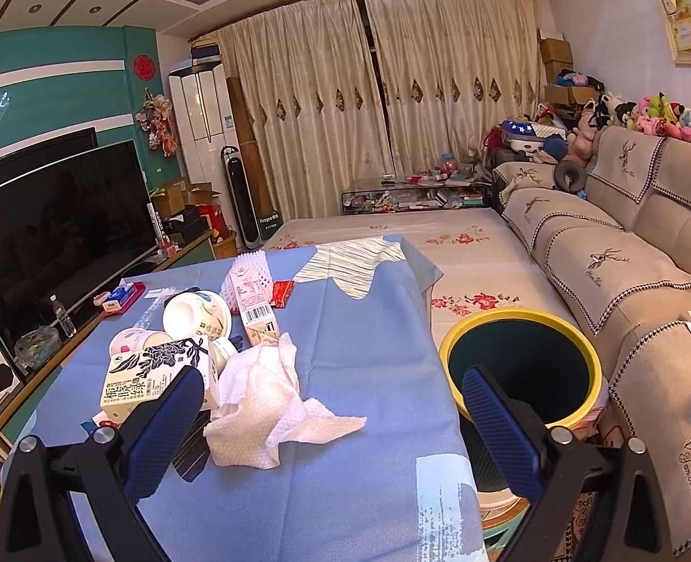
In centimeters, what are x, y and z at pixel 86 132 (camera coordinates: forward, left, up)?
(140.1, 174.5, 101.7)

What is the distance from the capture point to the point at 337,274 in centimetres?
52.1

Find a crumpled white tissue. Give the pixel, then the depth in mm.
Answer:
(270, 407), 246 mm

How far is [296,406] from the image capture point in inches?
10.07

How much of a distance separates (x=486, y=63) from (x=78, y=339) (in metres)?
3.569

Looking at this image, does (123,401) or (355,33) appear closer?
(123,401)

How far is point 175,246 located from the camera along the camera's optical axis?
1980 mm

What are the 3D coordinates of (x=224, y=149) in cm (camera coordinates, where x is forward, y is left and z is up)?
(231.6, 99.7, 109.7)

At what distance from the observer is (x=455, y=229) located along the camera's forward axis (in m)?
2.045

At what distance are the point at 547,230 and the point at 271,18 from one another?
2958 mm

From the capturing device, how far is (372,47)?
2263 mm

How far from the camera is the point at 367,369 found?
334 millimetres

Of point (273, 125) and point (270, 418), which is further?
point (273, 125)

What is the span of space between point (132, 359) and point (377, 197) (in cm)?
259.3

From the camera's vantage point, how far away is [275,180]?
2968 mm

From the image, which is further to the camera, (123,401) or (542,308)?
(542,308)

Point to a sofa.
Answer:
[642, 264]

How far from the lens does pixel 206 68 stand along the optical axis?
209.7 cm

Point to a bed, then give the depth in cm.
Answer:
(438, 239), 192.9 cm

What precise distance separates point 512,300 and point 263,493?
130.9 cm
